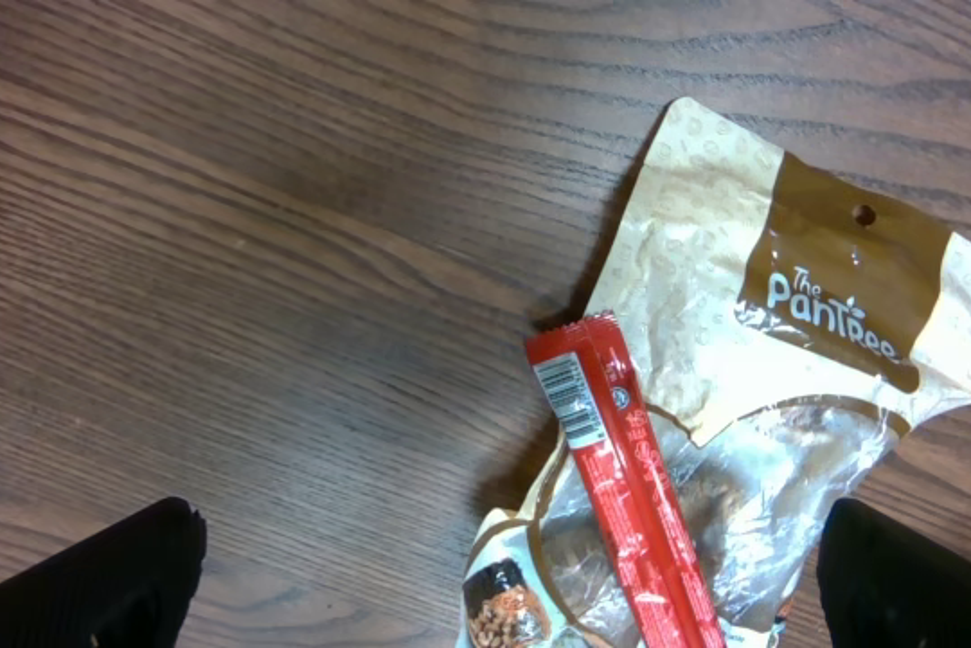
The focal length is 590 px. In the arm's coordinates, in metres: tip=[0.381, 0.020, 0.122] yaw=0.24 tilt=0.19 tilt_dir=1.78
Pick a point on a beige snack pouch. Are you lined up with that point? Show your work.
Beige snack pouch: at (819, 315)
Where the gripper would land: (495, 325)
Gap right in the picture ~ 0.108 m
Gap up in the picture ~ 0.011 m
Picture right, in the arm's axes = (cos(yaw), sin(yaw)) = (cos(0.24), sin(0.24)) = (0.971, 0.238)
Picture up, in the arm's axes = (-sin(yaw), cos(yaw)) = (-0.238, 0.971)
Move = gap right * picture right + gap up * picture up = 0.108 * (0.971, 0.238) + 0.011 * (-0.238, 0.971) = (0.102, 0.036) m
Goal = tip + move = (0.381, 0.020) + (0.102, 0.036) = (0.483, 0.056) m
Distance to move = sqrt(0.102**2 + 0.036**2) = 0.108 m
Lined up (within 0.02 m)? 0.108 >= 0.02, so no
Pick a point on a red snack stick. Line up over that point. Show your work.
Red snack stick: at (579, 357)
Where the gripper would land: (495, 325)
Gap right in the picture ~ 0.030 m
Gap up in the picture ~ -0.005 m
Picture right, in the arm's axes = (cos(yaw), sin(yaw)) = (cos(0.24), sin(0.24)) = (0.971, 0.238)
Picture up, in the arm's axes = (-sin(yaw), cos(yaw)) = (-0.238, 0.971)
Move = gap right * picture right + gap up * picture up = 0.030 * (0.971, 0.238) + (-0.005) * (-0.238, 0.971) = (0.030, 0.002) m
Goal = tip + move = (0.381, 0.020) + (0.030, 0.002) = (0.411, 0.022) m
Distance to move = sqrt(0.030**2 + 0.002**2) = 0.030 m
Lined up before the move (within 0.02 m)? 0.030 >= 0.02, so no
